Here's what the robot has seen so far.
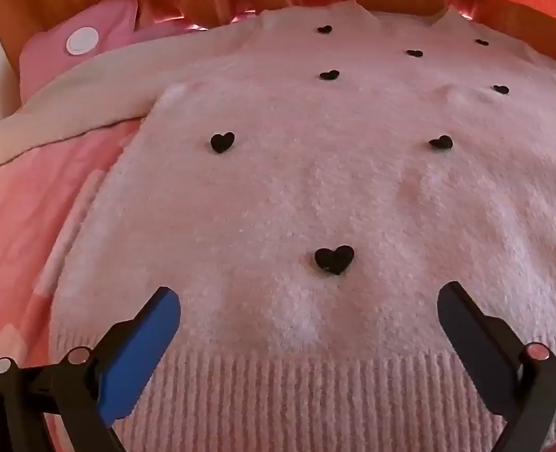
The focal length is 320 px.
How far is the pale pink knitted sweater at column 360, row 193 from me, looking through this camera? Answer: 19.5 cm.
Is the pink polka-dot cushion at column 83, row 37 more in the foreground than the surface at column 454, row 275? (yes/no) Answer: No.
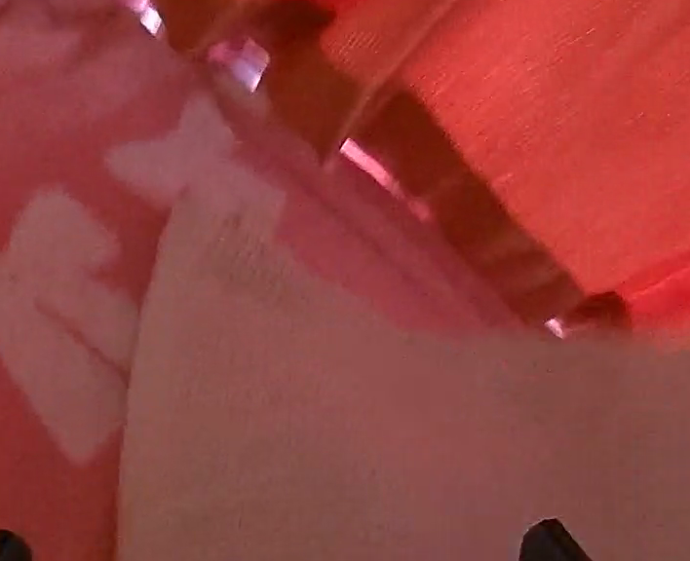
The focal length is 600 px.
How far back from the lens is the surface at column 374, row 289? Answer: 34.3 cm.
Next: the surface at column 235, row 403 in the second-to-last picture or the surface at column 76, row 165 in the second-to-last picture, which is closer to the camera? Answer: The surface at column 235, row 403 in the second-to-last picture.
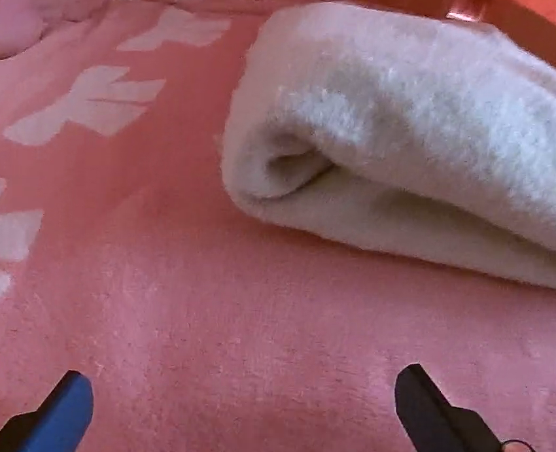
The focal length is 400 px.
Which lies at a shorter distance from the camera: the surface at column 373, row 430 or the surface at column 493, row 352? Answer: The surface at column 373, row 430.
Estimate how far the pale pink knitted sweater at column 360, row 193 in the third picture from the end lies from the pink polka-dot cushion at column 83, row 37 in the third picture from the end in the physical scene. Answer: 44.9 cm.
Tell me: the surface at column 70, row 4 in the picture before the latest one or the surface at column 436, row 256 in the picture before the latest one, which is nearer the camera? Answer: The surface at column 70, row 4 in the picture before the latest one.
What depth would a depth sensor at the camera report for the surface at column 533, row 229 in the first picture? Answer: 15.7 cm.
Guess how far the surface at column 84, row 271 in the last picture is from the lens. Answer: 15.3 cm.
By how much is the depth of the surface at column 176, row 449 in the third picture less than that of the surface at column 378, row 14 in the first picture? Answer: 26.3 cm.
